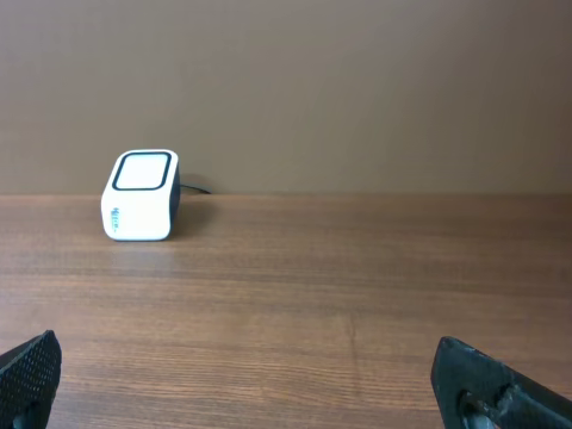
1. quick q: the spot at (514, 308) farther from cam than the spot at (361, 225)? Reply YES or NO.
NO
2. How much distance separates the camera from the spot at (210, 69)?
0.549 m
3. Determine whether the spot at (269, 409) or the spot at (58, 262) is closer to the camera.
the spot at (269, 409)
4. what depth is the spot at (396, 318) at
0.380 m
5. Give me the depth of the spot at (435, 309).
0.394 m
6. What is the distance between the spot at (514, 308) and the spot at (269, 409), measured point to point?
0.264 m
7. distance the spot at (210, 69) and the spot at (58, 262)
0.333 m
